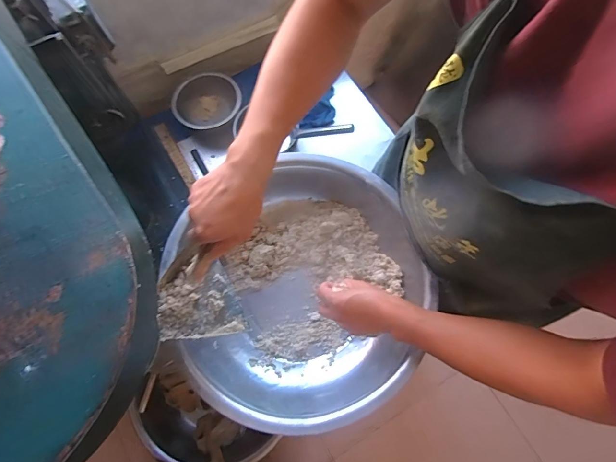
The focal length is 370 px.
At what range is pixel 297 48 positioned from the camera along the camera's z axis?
40.4cm

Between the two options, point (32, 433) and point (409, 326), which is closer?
point (32, 433)

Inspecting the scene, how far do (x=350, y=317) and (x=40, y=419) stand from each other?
15.53 inches

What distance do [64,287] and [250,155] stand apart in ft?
0.706

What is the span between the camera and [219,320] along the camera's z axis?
544 mm

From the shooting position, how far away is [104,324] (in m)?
0.270

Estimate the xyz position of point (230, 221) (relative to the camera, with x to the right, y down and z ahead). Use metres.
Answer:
(-0.089, -0.011, 0.420)

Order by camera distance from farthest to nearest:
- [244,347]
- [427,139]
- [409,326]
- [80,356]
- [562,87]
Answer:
[244,347] → [409,326] → [427,139] → [80,356] → [562,87]

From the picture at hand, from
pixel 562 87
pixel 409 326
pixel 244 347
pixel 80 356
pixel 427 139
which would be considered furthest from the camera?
pixel 244 347

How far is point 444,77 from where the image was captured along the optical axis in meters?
0.296

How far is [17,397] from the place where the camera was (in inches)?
9.79

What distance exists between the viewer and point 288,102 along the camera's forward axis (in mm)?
413

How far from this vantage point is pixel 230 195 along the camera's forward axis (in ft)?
1.352

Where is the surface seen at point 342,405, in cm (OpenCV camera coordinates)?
(5.2, 26.7, 56.7)

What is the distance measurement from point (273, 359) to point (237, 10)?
2.915 feet

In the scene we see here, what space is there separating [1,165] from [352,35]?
1.202 feet

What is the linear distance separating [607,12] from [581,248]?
0.151 metres

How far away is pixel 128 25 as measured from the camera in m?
0.847

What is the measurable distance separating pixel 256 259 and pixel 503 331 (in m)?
0.437

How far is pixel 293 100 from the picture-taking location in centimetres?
41.8

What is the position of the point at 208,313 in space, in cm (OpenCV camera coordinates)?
(-14.9, 12.3, 54.9)

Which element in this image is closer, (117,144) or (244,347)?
(244,347)

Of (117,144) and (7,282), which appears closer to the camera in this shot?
(7,282)
